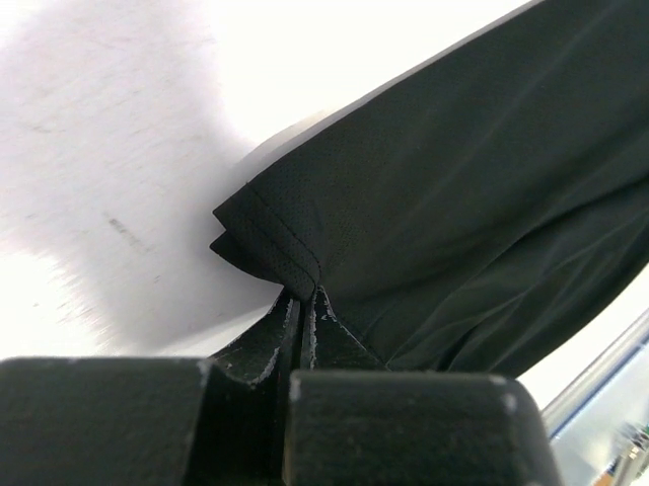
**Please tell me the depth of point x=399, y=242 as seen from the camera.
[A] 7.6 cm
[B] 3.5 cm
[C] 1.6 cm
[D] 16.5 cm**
D

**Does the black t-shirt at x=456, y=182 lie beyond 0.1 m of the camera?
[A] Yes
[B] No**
A

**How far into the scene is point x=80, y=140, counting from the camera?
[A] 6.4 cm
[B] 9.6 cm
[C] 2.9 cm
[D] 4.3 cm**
B

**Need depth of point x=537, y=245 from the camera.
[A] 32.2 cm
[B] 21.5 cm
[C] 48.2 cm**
B

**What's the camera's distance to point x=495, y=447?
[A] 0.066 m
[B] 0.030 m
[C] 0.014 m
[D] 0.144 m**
B

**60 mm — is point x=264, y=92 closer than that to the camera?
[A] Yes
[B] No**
B

